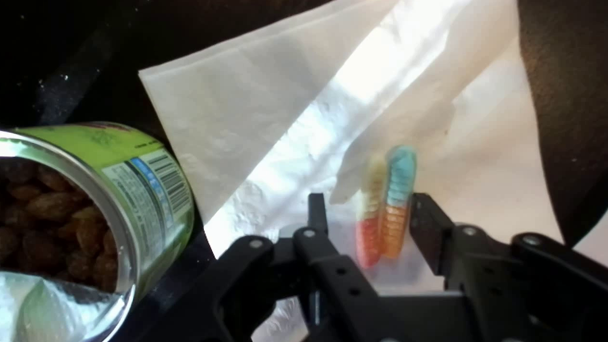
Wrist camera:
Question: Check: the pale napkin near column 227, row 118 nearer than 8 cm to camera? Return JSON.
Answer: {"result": false}

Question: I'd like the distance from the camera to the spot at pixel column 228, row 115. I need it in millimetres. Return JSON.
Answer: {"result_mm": 170}

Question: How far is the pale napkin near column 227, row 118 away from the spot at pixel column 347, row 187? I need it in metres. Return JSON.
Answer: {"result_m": 0.068}

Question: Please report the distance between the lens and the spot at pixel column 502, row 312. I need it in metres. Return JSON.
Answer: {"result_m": 0.078}

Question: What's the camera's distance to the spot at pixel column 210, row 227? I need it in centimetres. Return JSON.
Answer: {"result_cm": 18.3}

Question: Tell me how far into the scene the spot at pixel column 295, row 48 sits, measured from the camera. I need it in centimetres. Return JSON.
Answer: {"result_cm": 16.3}

